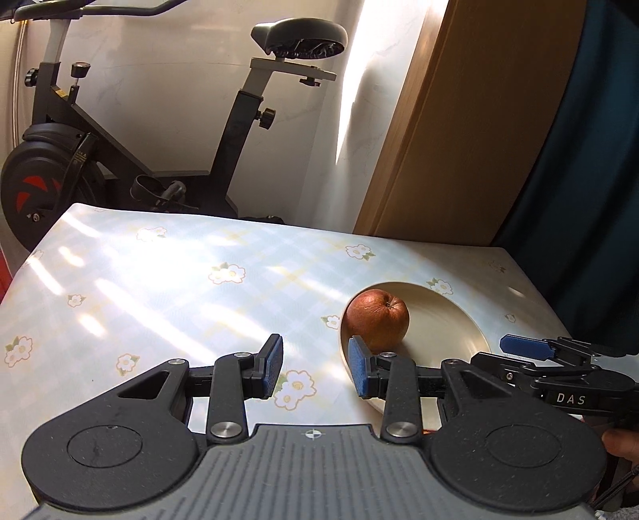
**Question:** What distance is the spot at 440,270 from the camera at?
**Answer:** Around 0.443 m.

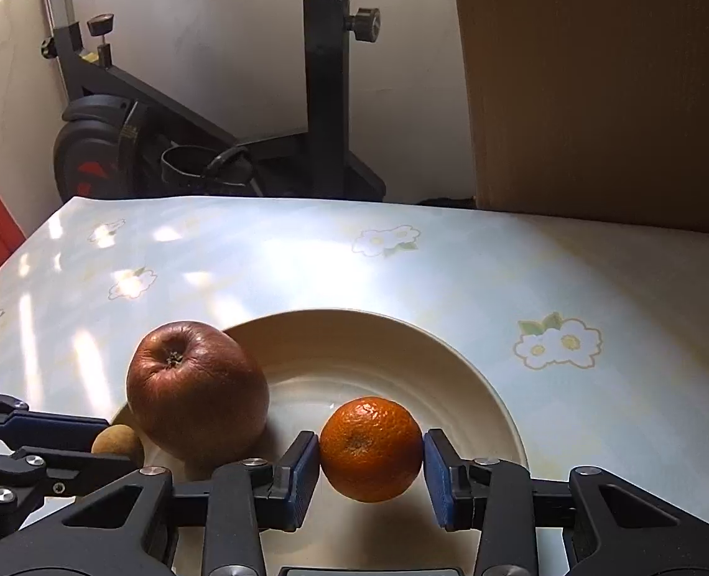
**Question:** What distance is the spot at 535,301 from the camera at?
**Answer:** Around 0.238 m.

